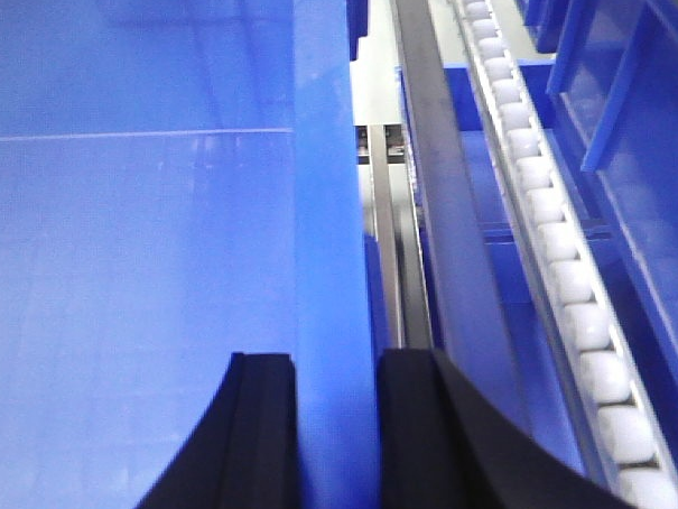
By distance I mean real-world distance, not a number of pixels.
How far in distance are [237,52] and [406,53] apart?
0.727ft

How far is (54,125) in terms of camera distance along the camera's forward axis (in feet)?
1.059

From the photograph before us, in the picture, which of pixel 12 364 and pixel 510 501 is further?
pixel 12 364

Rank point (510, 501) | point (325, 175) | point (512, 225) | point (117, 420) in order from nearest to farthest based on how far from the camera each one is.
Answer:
point (510, 501) < point (325, 175) < point (117, 420) < point (512, 225)

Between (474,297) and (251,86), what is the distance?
17.9cm

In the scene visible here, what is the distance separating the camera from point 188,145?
31.4cm

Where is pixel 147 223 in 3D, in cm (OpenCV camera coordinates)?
(-9.9, -1.6, 28.7)

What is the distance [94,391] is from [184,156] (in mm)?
131

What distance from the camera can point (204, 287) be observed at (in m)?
0.275

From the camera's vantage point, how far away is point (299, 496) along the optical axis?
87 millimetres

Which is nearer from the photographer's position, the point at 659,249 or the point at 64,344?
the point at 64,344

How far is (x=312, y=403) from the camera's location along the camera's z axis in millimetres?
101

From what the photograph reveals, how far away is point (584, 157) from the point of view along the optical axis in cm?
47.6

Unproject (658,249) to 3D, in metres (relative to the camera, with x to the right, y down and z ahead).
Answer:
(0.219, -0.004, 0.388)

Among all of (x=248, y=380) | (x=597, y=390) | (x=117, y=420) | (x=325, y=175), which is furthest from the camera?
(x=597, y=390)

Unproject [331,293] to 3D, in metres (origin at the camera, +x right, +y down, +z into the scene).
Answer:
(-0.002, 0.008, 0.112)

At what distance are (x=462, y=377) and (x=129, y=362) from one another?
20.8 centimetres

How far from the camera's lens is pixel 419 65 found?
0.465 metres

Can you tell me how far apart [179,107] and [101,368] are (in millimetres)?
147

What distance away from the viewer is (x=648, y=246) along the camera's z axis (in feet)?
1.312

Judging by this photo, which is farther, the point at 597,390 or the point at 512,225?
the point at 512,225

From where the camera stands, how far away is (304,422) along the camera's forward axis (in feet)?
0.323
